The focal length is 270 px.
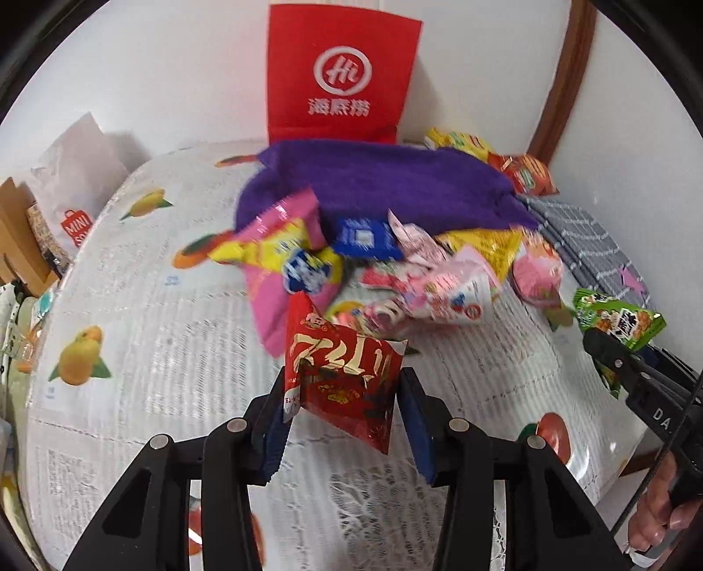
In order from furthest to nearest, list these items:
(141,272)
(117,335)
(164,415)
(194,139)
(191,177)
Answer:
(194,139) → (191,177) → (141,272) → (117,335) → (164,415)

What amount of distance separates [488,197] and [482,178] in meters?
0.05

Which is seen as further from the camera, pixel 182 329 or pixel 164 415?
pixel 182 329

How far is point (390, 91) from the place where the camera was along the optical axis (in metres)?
0.33

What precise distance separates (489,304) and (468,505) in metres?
0.18

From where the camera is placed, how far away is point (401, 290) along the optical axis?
0.720 ft

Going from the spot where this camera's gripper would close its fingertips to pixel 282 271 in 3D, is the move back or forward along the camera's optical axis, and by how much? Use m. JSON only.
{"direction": "forward", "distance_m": 0.041}

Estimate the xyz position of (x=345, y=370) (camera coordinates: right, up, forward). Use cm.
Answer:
(0.0, -2.3, 9.4)

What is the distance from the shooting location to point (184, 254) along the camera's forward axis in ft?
0.77

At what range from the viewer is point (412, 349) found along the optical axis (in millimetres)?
198

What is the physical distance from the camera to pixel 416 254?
23.0cm

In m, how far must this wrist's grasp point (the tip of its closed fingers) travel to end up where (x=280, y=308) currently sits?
0.07

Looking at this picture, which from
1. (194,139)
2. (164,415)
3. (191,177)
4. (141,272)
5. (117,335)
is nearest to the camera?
(164,415)

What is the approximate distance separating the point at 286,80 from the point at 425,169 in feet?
0.87

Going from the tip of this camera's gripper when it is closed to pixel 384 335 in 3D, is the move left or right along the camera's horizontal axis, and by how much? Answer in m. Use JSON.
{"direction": "right", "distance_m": 0.026}

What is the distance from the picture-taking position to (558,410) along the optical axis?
169 millimetres

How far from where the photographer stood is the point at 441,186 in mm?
371

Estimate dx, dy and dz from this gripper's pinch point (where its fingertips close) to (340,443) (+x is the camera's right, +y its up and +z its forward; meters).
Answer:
(-0.004, -0.050, 0.019)

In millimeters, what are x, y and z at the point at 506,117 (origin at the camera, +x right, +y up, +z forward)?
(410, 484, 475)

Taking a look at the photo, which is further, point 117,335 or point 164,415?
point 117,335

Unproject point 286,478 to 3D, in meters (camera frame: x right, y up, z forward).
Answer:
(-0.035, -0.102, 0.132)

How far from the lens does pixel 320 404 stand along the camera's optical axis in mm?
102

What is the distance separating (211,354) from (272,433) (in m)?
0.13

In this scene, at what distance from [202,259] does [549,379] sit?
34.6cm

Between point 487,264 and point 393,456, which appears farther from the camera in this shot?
point 487,264

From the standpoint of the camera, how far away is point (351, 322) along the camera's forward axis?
0.20 metres

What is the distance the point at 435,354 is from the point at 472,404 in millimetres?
49
